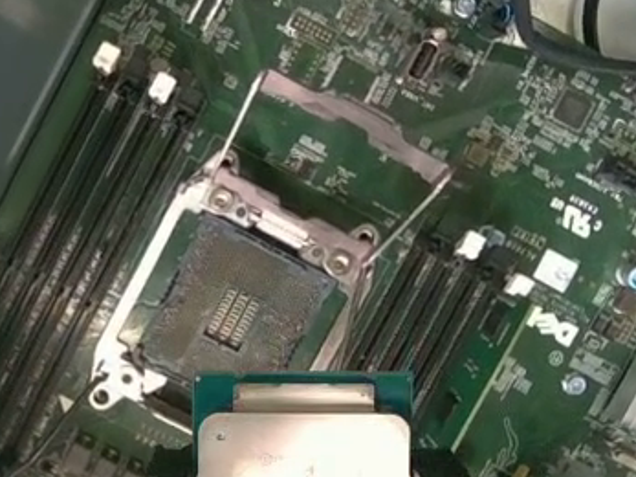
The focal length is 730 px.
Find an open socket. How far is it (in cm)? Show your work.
Pixel: (235, 301)
Endpoints: (164, 215), (345, 329)
Size in pixels = √((345 − 164)² + (329 − 215)²) = 214 px
Real size ≈ 7.6 cm
Depth = focal length × real size / size in pixels = 730 × 7.6 / 214 = 25.9 cm
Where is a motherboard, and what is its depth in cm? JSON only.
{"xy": [592, 171], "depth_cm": 26.0}
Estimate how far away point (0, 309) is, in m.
0.258
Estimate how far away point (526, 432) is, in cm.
26.4
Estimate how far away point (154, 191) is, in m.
0.254
